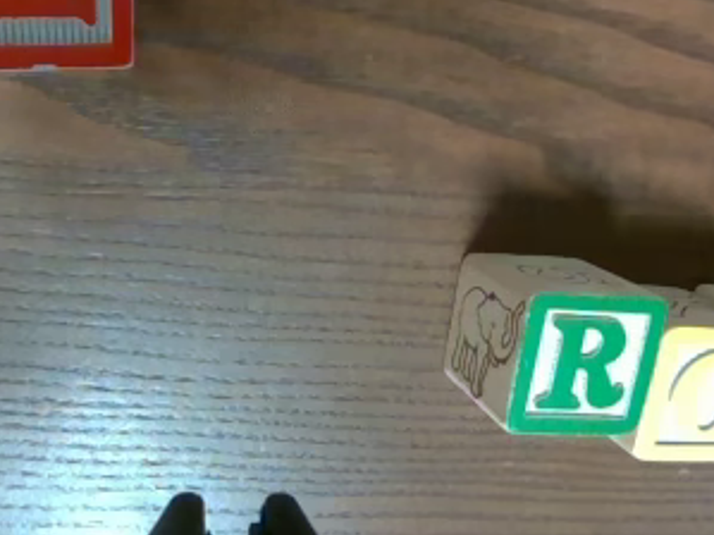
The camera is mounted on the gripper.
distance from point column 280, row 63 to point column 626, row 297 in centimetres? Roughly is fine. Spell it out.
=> Eight centimetres
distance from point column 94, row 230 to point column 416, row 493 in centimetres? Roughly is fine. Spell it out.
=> Ten centimetres
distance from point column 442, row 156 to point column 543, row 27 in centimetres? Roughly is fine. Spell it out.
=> Three centimetres
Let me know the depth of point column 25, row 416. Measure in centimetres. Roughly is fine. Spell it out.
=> Sixteen centimetres
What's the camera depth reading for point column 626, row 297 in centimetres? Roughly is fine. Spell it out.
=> Sixteen centimetres
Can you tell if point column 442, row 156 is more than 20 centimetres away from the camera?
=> No
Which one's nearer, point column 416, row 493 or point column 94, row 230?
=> Point column 94, row 230
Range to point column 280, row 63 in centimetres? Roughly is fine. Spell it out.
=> Sixteen centimetres
